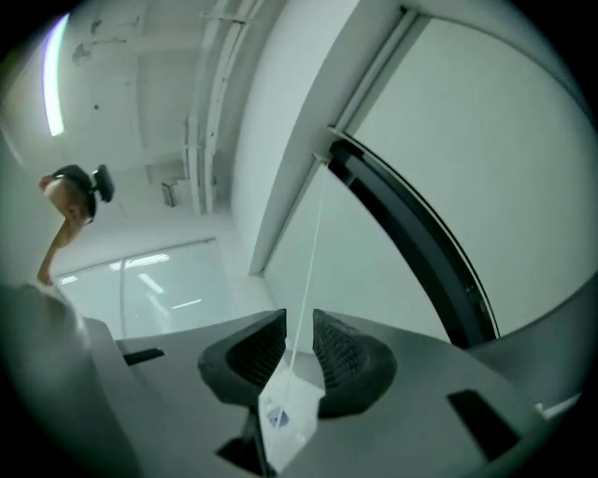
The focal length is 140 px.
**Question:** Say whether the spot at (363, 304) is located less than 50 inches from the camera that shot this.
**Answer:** Yes

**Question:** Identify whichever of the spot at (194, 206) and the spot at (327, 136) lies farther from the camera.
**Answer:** The spot at (194, 206)

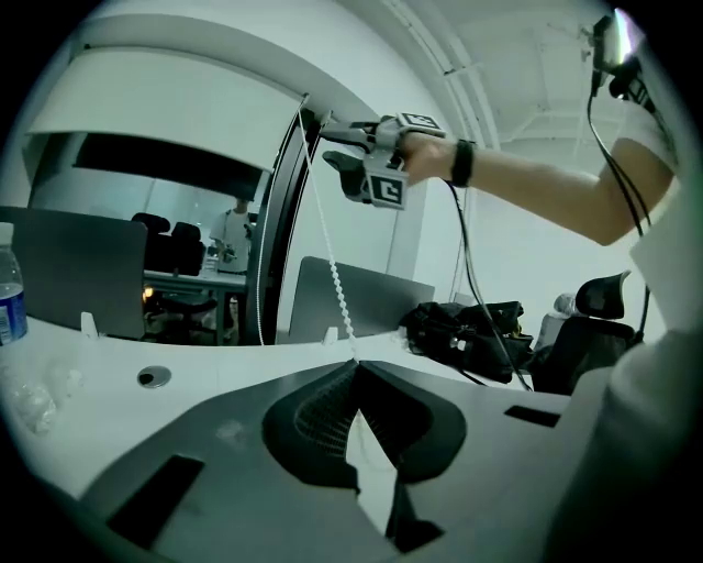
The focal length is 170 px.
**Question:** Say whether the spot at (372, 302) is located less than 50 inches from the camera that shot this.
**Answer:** Yes

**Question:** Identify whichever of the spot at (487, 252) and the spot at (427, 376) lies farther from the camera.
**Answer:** The spot at (487, 252)

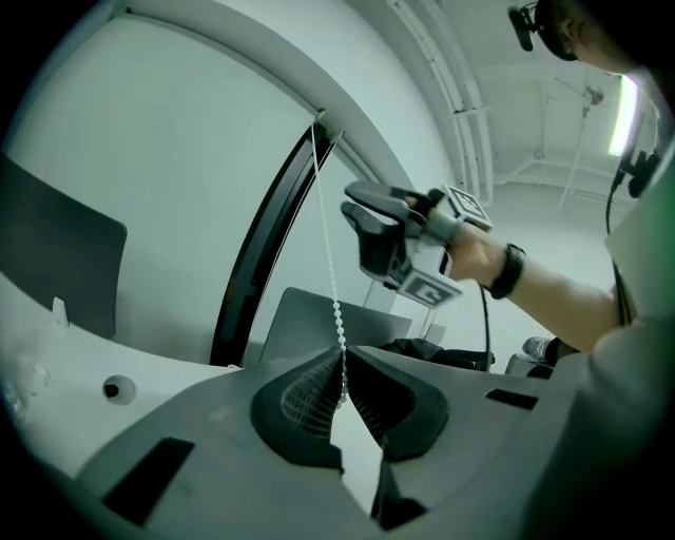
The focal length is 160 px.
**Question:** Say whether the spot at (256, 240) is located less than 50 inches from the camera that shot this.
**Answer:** Yes

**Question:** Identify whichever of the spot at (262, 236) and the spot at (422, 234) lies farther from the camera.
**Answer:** The spot at (262, 236)

